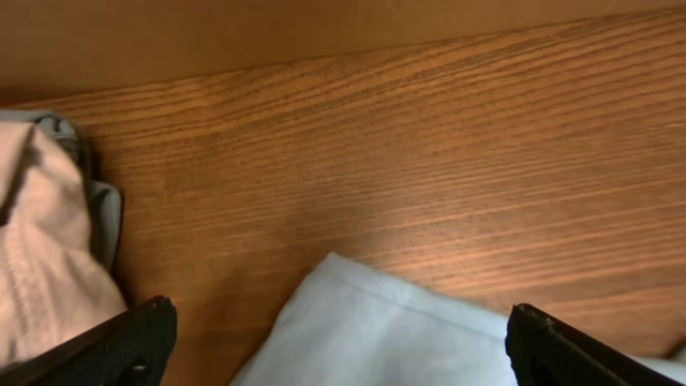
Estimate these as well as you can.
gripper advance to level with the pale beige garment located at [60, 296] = 4 cm.
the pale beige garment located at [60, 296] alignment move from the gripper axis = Left 12 cm / down 3 cm.
